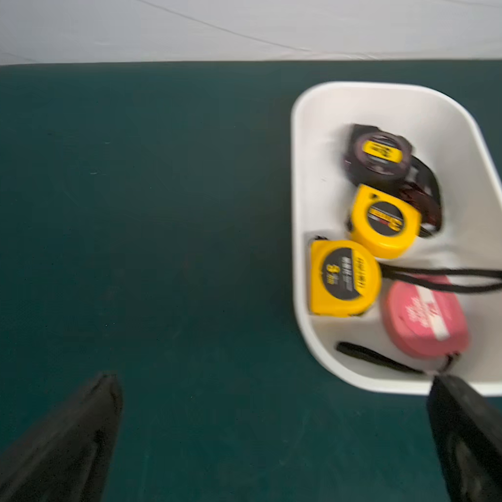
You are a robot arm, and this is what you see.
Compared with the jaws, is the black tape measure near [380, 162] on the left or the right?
The black tape measure near [380, 162]? right.
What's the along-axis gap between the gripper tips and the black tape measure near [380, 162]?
227 millimetres in the pointing direction.
